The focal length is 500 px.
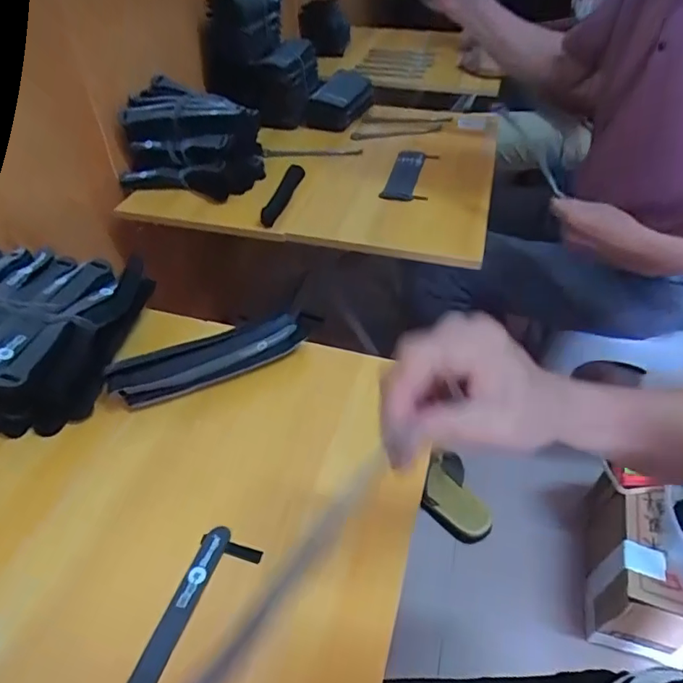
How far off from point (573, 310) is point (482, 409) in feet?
2.31

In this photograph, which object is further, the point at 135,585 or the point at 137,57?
the point at 137,57

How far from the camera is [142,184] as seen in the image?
2.821ft

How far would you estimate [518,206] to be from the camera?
93.1 cm

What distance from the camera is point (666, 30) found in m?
0.64

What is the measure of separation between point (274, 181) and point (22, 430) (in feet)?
1.87

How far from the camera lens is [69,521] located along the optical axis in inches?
18.64

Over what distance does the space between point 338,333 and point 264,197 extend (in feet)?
1.92

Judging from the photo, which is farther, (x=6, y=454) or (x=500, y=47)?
(x=500, y=47)

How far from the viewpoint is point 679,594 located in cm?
68.3

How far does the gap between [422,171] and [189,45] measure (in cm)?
55.3

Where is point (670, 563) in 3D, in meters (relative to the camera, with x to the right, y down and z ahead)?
(0.479, 0.324, 0.726)

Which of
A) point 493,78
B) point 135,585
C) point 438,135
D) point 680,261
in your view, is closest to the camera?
point 135,585

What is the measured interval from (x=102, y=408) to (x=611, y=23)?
1023mm

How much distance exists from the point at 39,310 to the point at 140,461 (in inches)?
7.42

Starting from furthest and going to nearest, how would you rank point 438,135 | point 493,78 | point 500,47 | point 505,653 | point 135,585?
point 493,78 > point 438,135 > point 500,47 > point 505,653 > point 135,585

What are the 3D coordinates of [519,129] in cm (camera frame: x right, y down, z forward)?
(44.0, -52.5, 123.4)

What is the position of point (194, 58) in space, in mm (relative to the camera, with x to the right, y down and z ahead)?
(-309, -595, 1048)

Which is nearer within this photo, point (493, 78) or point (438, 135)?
point (438, 135)

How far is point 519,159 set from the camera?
1.30 metres

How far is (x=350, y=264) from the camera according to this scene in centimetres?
87.3

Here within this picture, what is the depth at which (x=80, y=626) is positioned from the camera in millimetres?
446

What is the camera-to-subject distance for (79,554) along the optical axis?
0.47 meters
